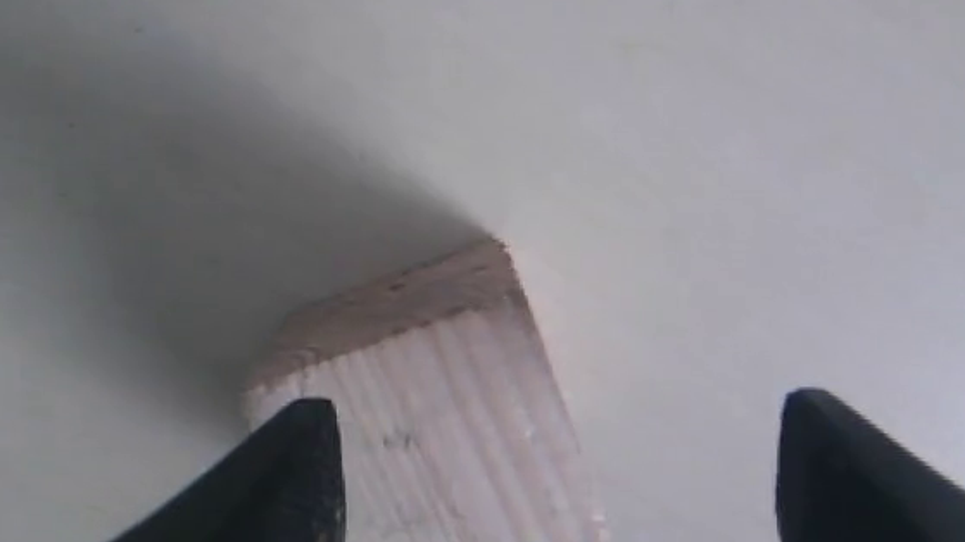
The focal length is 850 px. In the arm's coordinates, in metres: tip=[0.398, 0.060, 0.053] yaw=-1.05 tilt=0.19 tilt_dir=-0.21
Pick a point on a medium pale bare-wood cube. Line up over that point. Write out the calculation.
Medium pale bare-wood cube: at (470, 494)
Spot straight below the gripper: (536, 378)
Offset right in the picture ≈ -0.011 m
Offset up in the picture ≈ -0.020 m
Picture right, in the arm's axes = (cos(yaw), sin(yaw)) = (cos(-1.05), sin(-1.05)) = (0.498, -0.867)
Picture up, in the arm's axes = (-sin(yaw), cos(yaw)) = (0.867, 0.498)
Move = offset right × picture right + offset up × picture up = -0.011 × (0.498, -0.867) + (-0.020) × (0.867, 0.498) = (-0.023, 0.000) m
Goal = tip + move = (0.398, 0.060) + (-0.023, 0.000) = (0.375, 0.060) m
Length of the move = √((-0.023)² + 0.000²) = 0.023 m
Lined up to begin with (within 0.02 m)? 0.023 ≥ 0.02, so no
